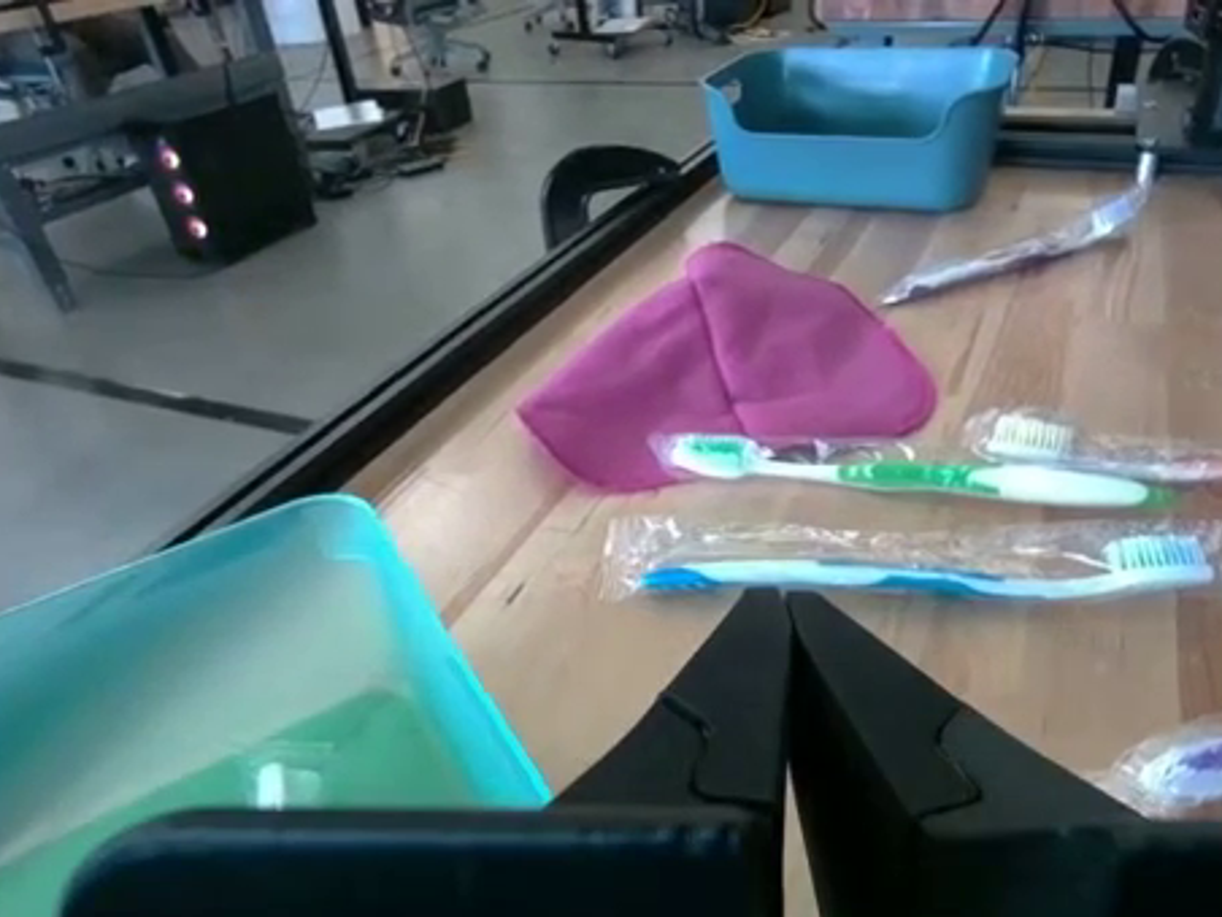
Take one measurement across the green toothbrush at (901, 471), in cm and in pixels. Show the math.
Actual size ≈ 19.3 cm
Edges: (663, 452), (1169, 493)
Size in pixels = √((1169 − 663)² + (493 − 452)²) = 508 px
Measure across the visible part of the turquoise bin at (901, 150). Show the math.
Actual size ≈ 18.9 cm
Edges: (711, 123), (995, 130)
Size in pixels = √((995 − 711)² + (130 − 123)²) = 284 px
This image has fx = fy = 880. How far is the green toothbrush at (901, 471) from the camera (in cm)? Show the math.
Distance = focal length × actual size ÷ size in pixels = 880 × 19.3 ÷ 508 = 33.4 cm
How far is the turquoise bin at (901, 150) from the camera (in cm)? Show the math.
Distance = focal length × actual size ÷ size in pixels = 880 × 18.9 ÷ 284 = 58.6 cm
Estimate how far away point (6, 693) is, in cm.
21.7
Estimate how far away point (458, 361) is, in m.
0.442
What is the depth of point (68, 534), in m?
1.985
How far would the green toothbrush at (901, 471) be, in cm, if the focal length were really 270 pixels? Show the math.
Distance = focal length × actual size ÷ size in pixels = 270 × 19.3 ÷ 508 = 10.3 cm
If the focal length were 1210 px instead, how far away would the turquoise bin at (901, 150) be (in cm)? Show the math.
Distance = focal length × actual size ÷ size in pixels = 1210 × 18.9 ÷ 284 = 80.5 cm
